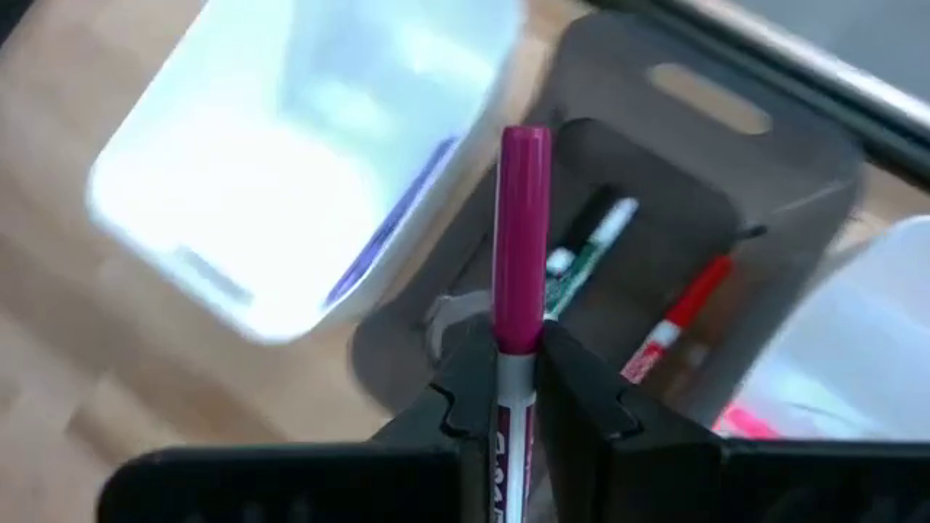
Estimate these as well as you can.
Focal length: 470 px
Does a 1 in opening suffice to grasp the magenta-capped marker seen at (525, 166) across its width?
yes
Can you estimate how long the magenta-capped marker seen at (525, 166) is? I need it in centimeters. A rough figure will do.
5 cm
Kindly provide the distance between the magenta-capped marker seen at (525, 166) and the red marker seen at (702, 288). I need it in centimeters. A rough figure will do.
19 cm
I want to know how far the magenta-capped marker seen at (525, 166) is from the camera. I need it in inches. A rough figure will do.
4 in
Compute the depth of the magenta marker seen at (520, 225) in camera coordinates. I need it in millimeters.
94 mm
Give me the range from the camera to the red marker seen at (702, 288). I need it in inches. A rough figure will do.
10 in
